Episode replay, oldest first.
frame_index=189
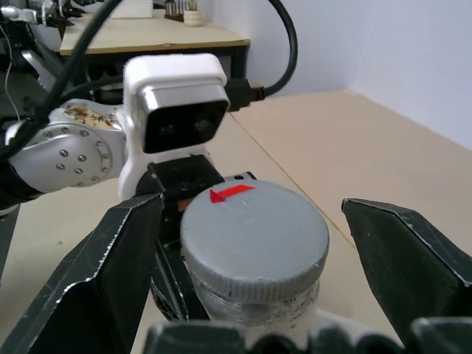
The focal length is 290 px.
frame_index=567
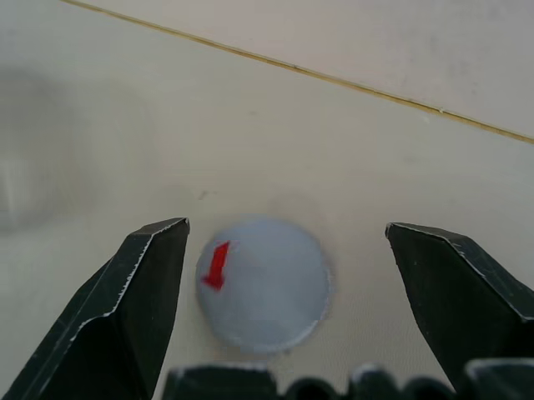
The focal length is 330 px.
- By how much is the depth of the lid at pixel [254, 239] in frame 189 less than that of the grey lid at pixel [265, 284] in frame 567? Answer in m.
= 0.037
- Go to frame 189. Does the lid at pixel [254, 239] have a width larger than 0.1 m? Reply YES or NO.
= NO
